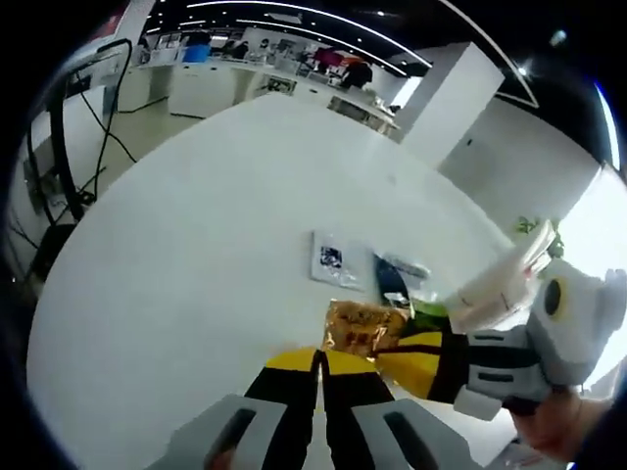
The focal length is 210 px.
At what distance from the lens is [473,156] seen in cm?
223.2

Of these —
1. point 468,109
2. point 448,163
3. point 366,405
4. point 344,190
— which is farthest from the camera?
point 448,163

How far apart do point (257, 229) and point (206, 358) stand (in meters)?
0.128

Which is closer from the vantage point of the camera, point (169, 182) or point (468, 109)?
point (169, 182)

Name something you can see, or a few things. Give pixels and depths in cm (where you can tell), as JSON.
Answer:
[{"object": "crinkled gold sachet", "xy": [363, 327], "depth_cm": 13.0}, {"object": "white packet", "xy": [500, 284]}, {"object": "pouch", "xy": [396, 282], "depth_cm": 22.4}, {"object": "white table", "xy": [196, 244], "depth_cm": 15.8}, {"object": "small clear sachet", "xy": [333, 259]}]

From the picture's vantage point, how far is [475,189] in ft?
7.205

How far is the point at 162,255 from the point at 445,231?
0.501 m

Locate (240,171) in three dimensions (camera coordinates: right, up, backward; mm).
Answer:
(-107, 109, -242)

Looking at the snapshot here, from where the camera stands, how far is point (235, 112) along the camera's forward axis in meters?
0.380

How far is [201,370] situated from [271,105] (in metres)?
0.681

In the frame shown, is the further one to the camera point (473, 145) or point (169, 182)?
point (473, 145)

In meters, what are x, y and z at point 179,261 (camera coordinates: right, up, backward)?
(-0.117, -0.006, -0.142)

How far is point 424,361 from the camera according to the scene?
0.107m

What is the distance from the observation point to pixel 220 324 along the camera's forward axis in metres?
0.130

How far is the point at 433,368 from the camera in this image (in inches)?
3.91

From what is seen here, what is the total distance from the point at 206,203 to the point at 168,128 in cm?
238.7

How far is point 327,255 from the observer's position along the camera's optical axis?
213mm

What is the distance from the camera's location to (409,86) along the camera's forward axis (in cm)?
341.7
